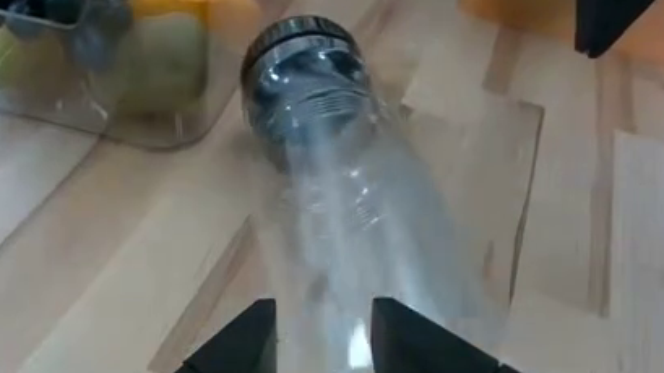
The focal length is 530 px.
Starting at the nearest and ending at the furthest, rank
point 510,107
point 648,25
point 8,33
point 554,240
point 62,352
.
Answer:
point 62,352 → point 8,33 → point 554,240 → point 510,107 → point 648,25

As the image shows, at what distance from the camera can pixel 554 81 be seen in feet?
1.269

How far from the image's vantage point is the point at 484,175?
30.7cm

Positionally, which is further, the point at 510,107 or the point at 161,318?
the point at 510,107

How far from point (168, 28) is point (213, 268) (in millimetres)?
122

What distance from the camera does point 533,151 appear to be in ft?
1.079

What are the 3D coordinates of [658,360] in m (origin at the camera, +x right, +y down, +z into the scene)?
(0.141, 0.076, 0.236)

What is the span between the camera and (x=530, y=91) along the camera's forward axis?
37.4 centimetres

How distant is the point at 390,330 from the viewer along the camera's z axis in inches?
3.64

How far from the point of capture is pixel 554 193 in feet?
1.001

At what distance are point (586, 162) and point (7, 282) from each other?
31.8cm

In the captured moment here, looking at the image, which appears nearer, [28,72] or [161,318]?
[161,318]

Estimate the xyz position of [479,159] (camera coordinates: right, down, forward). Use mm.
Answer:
(85, -15, 317)

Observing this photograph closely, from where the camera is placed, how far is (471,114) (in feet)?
1.141

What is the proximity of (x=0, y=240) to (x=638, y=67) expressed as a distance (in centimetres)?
43.6

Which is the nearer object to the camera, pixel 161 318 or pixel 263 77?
pixel 161 318

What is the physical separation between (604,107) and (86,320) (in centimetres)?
34.5

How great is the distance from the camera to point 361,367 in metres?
0.212

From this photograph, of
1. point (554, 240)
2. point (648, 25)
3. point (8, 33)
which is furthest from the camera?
point (648, 25)

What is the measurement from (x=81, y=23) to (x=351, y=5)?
245 mm

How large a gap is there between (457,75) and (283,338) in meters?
0.237

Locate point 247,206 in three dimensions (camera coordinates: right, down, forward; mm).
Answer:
(-44, 11, 266)

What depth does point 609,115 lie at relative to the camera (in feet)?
1.200
